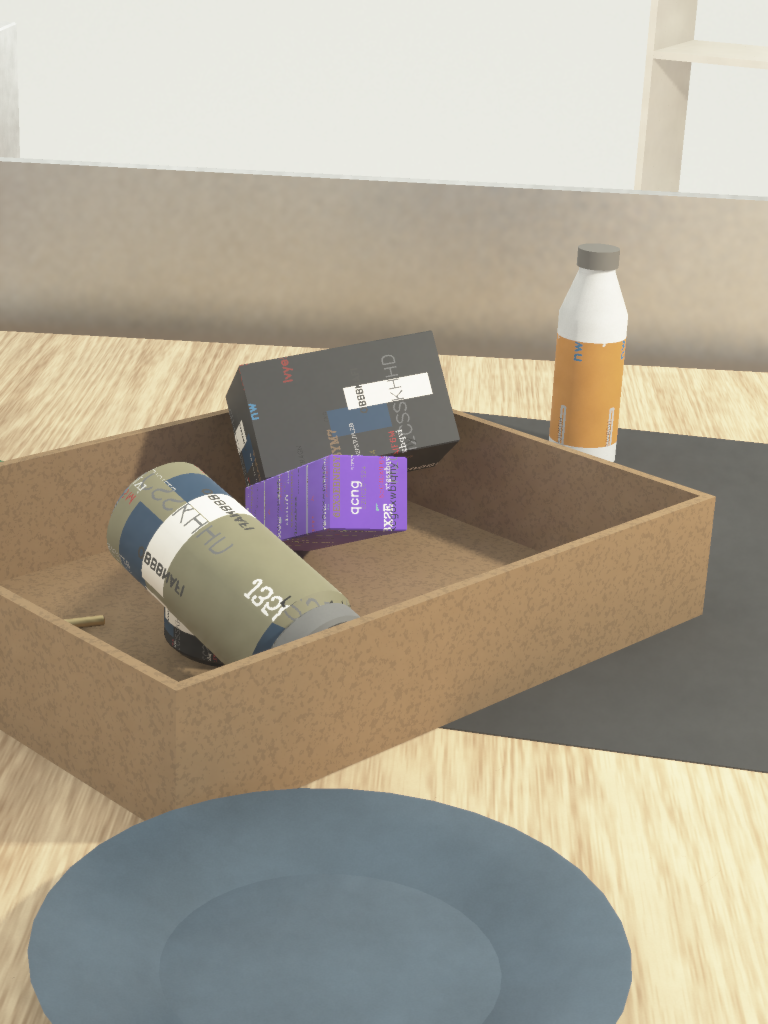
depth from camera for the jar at (218, 565)
(Unit: centimetres) Tell me briefly. Answer: It's 91.5 centimeters away.
How far is the bottle at (590, 356) from me, looking through this camera? (Unit: centimetres) Tell me briefly. Answer: It's roughly 131.1 centimeters from the lens.
Tell me how far into the scene the point at (132, 603) sits, measured from the camera. (Unit: centimetres) Tell me briefly. Answer: 106.7 centimeters.
